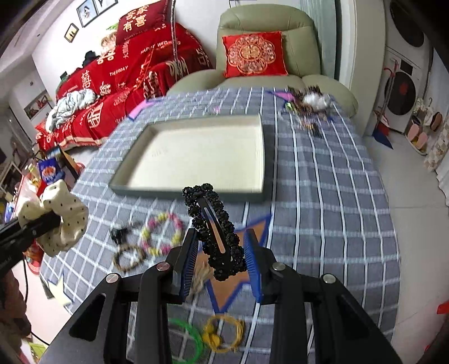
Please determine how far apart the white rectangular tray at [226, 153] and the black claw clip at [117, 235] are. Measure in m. 0.255 metres.
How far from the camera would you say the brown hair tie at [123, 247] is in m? 0.250 metres.
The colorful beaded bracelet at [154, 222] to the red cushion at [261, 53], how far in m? 1.119 metres.
